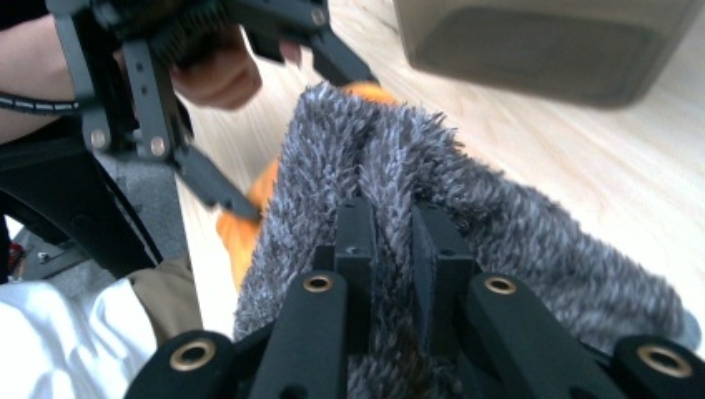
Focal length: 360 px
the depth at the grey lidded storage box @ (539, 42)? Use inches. 10
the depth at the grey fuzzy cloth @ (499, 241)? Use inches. 4
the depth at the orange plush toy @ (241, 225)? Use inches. 6
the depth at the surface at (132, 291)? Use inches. 13
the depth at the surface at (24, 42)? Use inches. 9
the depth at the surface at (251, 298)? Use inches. 4
